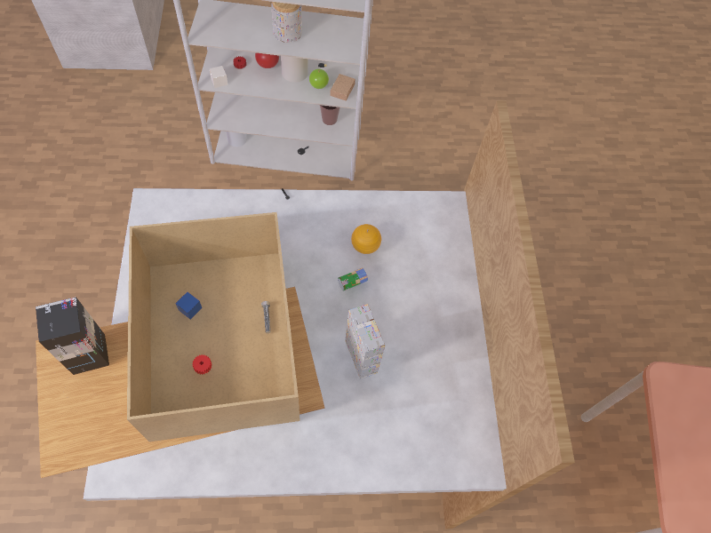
The depth at the block at (x=188, y=306) is 4.4 ft.
From the camera's viewpoint, the closer of pixel (x=88, y=287) and the bolt at (x=267, y=315) is the bolt at (x=267, y=315).
Out of the box at (x=72, y=336) and pixel (x=236, y=322), closest to the camera is the box at (x=72, y=336).
Out of the gear at (x=203, y=361) and pixel (x=102, y=314), the one further from the camera is pixel (x=102, y=314).
